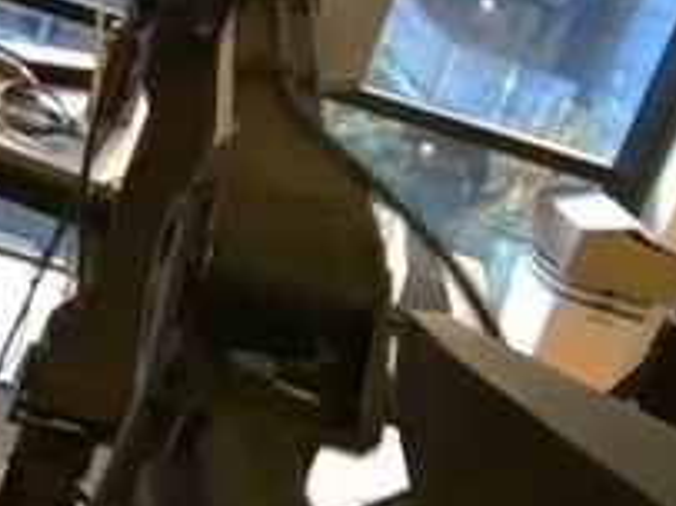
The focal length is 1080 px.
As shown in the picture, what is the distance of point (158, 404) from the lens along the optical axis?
39.5 cm

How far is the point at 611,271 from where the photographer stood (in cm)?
333.5

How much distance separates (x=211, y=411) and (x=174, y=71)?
240mm

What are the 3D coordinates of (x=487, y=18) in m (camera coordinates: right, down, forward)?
(0.449, -0.745, 3.565)

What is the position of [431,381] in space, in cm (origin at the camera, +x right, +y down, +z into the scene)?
(0.7, 1.1, 10.2)

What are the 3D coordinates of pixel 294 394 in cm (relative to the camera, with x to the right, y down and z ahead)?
(-1.8, 5.1, 40.3)

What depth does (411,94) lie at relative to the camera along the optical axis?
3603mm

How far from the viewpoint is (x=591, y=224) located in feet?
11.032

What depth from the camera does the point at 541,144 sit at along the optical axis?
369.1 centimetres

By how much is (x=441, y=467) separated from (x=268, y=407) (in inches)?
11.92

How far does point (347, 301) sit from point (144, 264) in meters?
0.262

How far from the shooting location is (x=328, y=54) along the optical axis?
133.0 cm

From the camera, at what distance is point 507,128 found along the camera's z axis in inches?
144.44

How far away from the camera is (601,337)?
337.5cm

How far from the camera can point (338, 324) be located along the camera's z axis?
407mm
